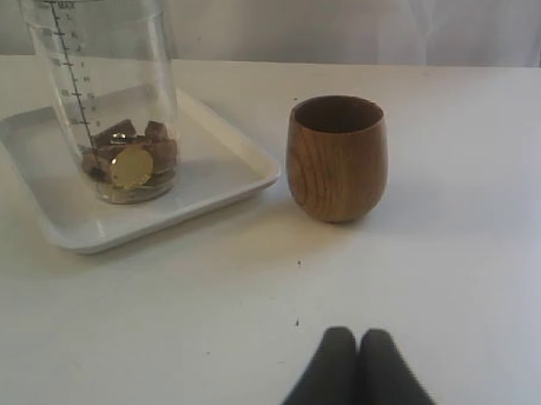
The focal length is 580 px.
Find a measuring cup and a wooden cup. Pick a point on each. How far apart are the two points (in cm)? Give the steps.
Measuring cup: at (106, 93), depth ≈ 43.5 cm
Wooden cup: at (337, 157), depth ≈ 42.4 cm
Difference across the image ≈ 17.9 cm
Depth difference = 43.5 − 42.4 = 1.1 cm
Distance = √(difference across the image² + depth difference²) = √(17.9² + 1.1²) = 17.9 cm
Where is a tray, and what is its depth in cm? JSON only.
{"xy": [212, 181], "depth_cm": 51.8}
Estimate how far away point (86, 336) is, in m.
0.361
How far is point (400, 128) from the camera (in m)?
0.620
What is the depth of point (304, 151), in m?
0.433
